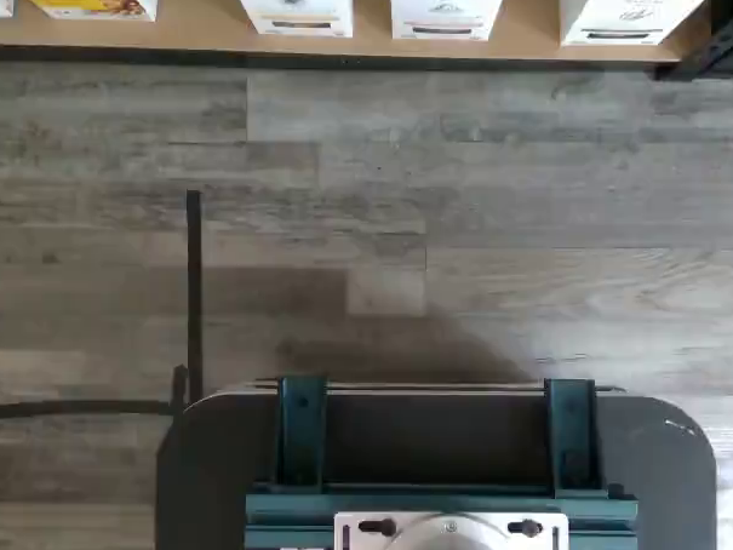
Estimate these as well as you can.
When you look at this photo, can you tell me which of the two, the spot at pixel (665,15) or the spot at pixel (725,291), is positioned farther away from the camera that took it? the spot at pixel (725,291)
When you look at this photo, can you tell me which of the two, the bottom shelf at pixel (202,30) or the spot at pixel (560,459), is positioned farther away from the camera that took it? the bottom shelf at pixel (202,30)
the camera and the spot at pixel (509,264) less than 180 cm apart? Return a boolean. true
